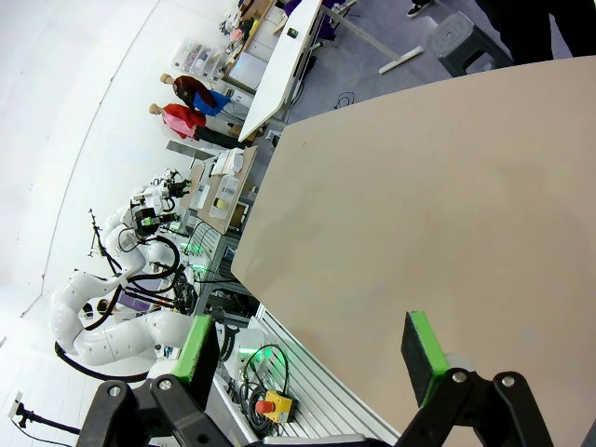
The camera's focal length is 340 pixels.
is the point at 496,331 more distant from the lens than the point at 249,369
No.
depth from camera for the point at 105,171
411 cm.
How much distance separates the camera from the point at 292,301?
79 cm.
